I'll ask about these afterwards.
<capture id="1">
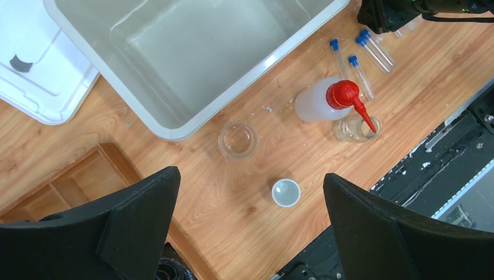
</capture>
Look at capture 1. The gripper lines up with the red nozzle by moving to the right.
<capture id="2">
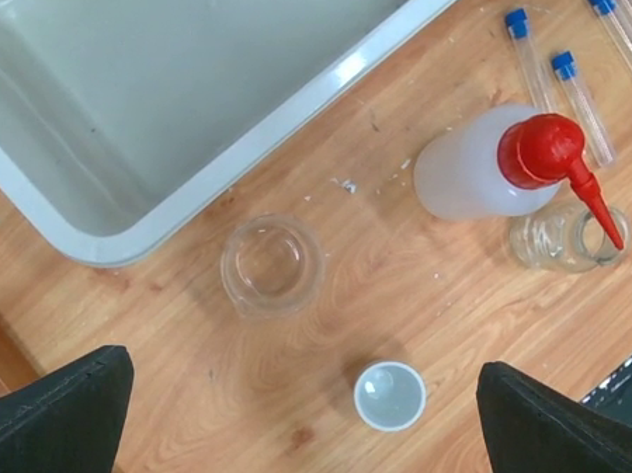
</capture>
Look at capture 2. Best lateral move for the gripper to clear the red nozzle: left.
